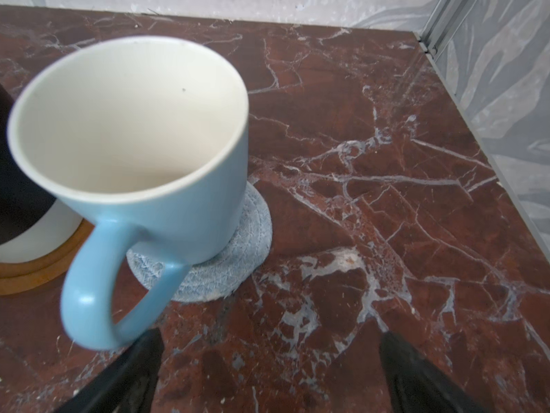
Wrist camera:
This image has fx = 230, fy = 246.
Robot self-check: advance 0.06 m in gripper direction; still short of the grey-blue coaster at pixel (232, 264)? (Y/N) Y
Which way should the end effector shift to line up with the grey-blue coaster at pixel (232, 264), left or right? Left
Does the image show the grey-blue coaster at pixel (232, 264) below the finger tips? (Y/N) N
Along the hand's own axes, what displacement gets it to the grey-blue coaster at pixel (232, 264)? 0.023 m left, 0.021 m down, 0.071 m forward
